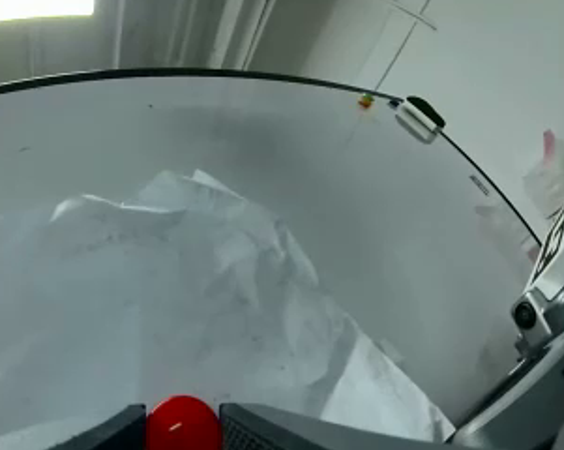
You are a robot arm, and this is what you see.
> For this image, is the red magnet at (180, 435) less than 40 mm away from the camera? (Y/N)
N
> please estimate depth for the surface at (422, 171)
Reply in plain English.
Roughly 471 mm.
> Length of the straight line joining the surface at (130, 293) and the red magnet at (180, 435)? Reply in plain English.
80 mm
